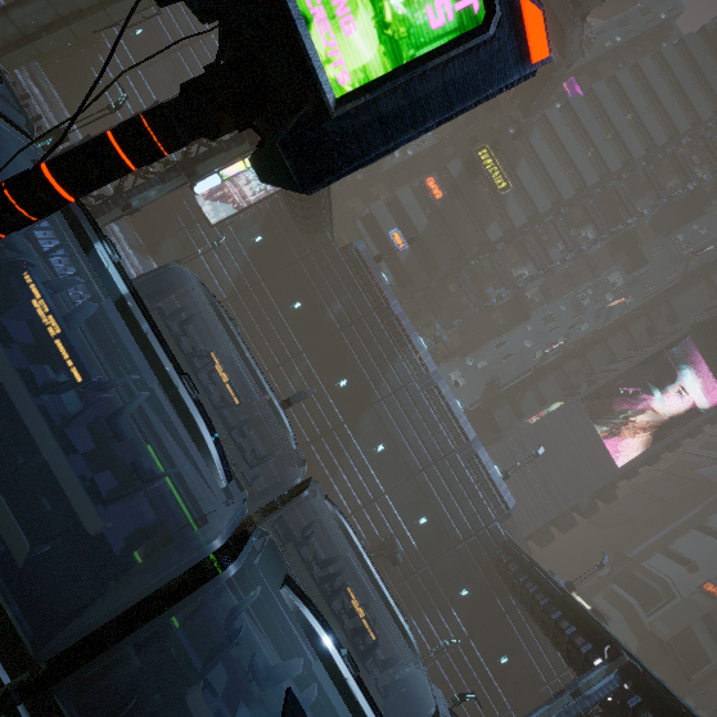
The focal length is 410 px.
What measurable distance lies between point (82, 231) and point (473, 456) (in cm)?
2866

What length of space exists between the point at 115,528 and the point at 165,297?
10.2 m

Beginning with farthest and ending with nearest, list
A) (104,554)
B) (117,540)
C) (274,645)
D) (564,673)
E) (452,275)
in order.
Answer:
(452,275), (564,673), (274,645), (104,554), (117,540)

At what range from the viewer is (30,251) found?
8.38 metres

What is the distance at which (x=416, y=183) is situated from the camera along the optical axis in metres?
44.0

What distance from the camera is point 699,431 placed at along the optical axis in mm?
45192

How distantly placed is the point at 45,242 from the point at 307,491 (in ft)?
44.6

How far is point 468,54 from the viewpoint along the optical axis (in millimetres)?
2022

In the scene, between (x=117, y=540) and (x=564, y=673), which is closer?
(x=117, y=540)

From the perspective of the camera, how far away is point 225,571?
6.26 metres

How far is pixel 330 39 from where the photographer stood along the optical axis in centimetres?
185

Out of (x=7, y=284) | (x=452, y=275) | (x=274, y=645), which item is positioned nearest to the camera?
(x=7, y=284)

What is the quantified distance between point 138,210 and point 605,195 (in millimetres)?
47708

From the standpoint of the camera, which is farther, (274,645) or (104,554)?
(274,645)

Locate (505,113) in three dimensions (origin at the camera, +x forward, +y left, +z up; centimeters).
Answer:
(4420, -1616, 2676)

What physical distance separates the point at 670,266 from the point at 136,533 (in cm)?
5530

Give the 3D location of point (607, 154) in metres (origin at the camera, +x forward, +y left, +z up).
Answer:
(41.73, -25.99, 21.25)

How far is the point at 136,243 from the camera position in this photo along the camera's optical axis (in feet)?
93.9

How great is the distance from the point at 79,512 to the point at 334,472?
24.6 metres

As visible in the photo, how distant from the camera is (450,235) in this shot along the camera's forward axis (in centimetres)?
4113

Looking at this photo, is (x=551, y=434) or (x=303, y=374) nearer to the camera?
(x=303, y=374)

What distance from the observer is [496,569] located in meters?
29.1

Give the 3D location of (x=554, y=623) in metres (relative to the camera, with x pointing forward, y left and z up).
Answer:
(21.05, -10.25, -13.82)
